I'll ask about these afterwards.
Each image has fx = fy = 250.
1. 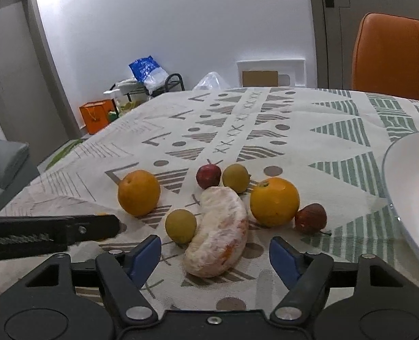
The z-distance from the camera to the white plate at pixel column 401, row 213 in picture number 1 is 13.4 centimetres.
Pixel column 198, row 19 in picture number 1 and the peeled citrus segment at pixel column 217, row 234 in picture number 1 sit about 176.5 centimetres from each other.
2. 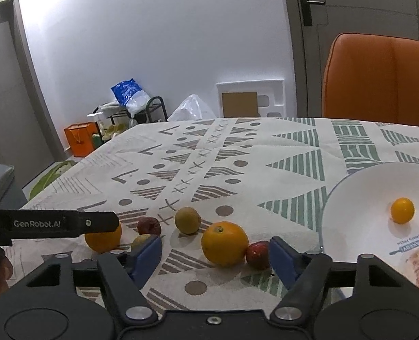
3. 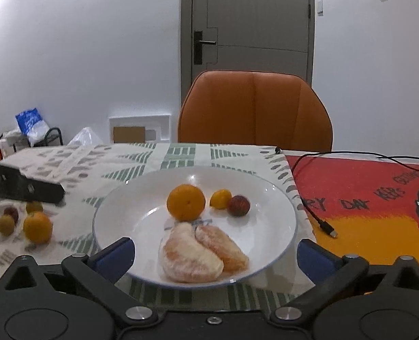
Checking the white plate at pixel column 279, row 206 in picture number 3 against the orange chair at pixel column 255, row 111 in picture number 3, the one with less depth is the white plate.
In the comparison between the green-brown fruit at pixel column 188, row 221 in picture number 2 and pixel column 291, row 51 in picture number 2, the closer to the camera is the green-brown fruit at pixel column 188, row 221 in picture number 2.
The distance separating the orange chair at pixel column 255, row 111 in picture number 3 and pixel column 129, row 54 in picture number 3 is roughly 121.5 centimetres.
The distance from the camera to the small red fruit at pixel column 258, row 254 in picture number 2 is 18.7 centimetres.
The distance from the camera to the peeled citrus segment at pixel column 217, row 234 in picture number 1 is 17.8 centimetres.
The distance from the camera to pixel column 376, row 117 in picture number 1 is 29.3 centimetres.
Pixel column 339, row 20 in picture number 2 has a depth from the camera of 117.9 centimetres.
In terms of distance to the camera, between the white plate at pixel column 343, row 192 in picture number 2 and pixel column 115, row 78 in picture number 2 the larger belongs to pixel column 115, row 78 in picture number 2.
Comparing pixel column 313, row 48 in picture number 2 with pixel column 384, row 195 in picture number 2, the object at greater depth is pixel column 313, row 48 in picture number 2.
